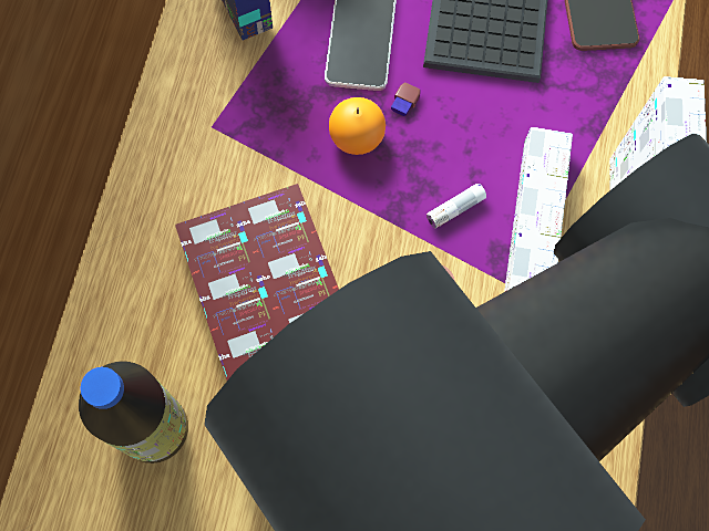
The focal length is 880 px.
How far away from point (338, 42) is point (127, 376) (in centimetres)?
47.9

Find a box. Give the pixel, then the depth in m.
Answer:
(538, 204), 0.906 m

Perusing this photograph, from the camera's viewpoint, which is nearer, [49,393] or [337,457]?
[337,457]

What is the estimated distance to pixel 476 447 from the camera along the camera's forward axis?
27.0 cm

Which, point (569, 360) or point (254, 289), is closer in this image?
point (569, 360)

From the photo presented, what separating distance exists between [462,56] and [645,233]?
1.910ft

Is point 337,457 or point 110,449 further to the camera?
point 110,449

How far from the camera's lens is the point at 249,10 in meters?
0.962

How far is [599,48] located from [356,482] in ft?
2.765

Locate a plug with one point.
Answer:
(406,99)

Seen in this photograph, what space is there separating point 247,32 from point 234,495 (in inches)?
19.97

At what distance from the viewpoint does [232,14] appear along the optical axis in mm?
995

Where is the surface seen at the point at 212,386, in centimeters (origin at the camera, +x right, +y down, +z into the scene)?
(-14.1, 12.0, 87.4)

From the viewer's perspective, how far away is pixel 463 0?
1009 mm

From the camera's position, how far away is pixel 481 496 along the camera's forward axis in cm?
26.5

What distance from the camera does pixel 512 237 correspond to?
925mm

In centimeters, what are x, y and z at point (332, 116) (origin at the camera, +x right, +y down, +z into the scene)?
(-2.3, -15.6, 92.7)

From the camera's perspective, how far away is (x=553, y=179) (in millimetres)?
915

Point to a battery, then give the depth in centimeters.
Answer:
[456, 206], 92.3 centimeters

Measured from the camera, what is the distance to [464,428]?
27.2 centimetres

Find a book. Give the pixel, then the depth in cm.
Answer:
(255, 270), 88.2 cm
